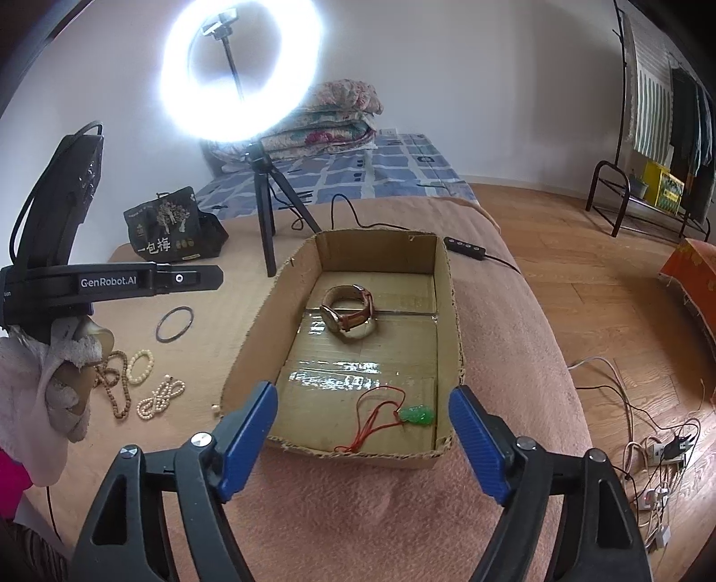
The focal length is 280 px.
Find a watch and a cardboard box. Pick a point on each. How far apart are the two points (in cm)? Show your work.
Watch: pixel (336, 322), depth ~ 27.9 cm
Cardboard box: pixel (319, 370), depth ~ 26.5 cm
Offset across the image ~ 5.0 cm
Depth offset = 27.9 - 26.5 = 1.4 cm
Distance = sqrt(offset across the image**2 + depth offset**2) = sqrt(5.0**2 + 1.4**2) = 5.2 cm
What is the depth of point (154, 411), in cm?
23.8
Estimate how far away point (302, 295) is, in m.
0.326
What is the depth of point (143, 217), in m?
0.414
